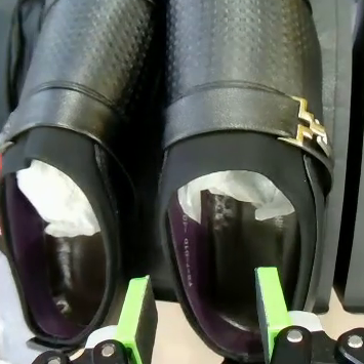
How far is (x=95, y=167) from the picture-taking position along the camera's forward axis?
165 millimetres

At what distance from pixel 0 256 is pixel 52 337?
4.747 feet

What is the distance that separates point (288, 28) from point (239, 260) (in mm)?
134

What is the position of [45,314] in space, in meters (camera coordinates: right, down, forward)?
(-0.082, 0.078, 0.203)

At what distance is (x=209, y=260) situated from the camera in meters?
0.213

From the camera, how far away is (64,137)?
0.534 ft

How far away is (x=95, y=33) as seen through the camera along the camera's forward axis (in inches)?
7.35

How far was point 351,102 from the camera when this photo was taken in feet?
0.736

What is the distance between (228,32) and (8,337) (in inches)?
64.65

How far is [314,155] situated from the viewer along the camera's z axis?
6.04 inches

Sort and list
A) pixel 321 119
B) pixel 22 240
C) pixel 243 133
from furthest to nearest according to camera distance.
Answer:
pixel 22 240
pixel 321 119
pixel 243 133

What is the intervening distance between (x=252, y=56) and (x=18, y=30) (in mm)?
544

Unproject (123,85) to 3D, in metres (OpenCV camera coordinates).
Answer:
(-0.030, -0.049, 0.186)

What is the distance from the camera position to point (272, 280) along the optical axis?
0.430 feet

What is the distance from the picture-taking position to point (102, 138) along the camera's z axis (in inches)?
6.71

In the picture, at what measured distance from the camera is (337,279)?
0.250 meters

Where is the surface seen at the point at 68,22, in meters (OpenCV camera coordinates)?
(-0.064, -0.091, 0.192)

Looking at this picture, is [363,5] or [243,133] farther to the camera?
[363,5]

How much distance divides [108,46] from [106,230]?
0.096 meters

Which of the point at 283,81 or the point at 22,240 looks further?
the point at 22,240

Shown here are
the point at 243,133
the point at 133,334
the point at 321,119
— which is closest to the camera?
the point at 133,334

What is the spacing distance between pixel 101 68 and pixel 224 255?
0.416ft

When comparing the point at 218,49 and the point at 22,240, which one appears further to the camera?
the point at 22,240
